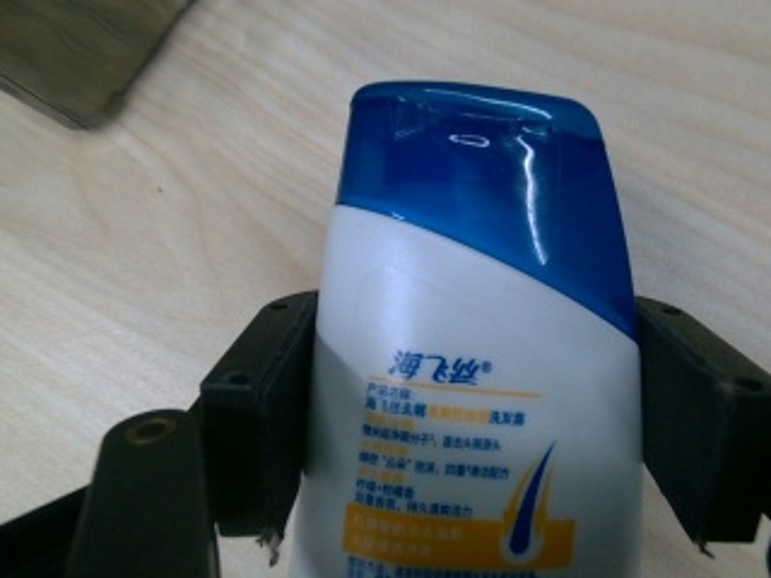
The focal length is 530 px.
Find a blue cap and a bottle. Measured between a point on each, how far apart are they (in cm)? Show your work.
Blue cap: pixel (475, 162), depth ~ 7.9 cm
Bottle: pixel (471, 470), depth ~ 7.2 cm
Difference across the image ~ 4.4 cm
Depth difference = 7.9 - 7.2 = 0.7 cm
Straight-line distance = sqrt(difference across the image**2 + depth difference**2) = sqrt(4.4**2 + 0.7**2) = 4.5 cm
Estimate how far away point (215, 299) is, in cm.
13.0
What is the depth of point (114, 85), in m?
0.132
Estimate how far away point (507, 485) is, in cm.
7.2
